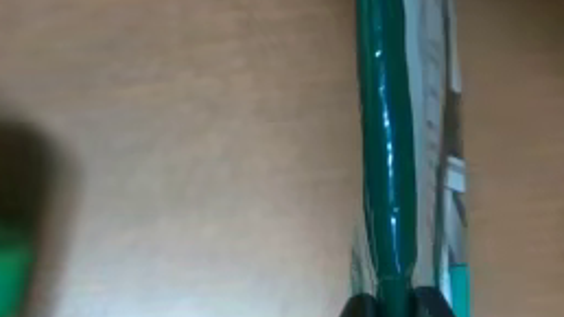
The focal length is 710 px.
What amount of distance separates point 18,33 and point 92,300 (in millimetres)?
101

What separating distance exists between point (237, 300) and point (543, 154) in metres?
0.130

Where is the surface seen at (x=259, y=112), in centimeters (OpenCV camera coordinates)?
(-0.8, -1.8, 27.2)

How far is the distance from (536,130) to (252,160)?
0.366 ft

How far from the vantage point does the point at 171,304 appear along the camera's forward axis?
274mm

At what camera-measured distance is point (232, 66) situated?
272 mm

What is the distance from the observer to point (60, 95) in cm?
27.3

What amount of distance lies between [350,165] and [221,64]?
62mm

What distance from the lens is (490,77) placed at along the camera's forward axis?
271mm

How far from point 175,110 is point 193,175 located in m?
0.025

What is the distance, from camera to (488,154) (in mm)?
271

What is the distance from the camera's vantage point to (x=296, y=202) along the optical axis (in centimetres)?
27.2

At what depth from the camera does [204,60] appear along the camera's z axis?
0.892ft

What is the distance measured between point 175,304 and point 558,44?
17.8 centimetres

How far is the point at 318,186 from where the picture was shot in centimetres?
27.2

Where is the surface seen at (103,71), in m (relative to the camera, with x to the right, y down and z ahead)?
(-0.065, -0.033, 0.273)

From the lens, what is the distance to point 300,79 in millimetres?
272

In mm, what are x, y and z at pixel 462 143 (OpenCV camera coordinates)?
(71, -6, 271)
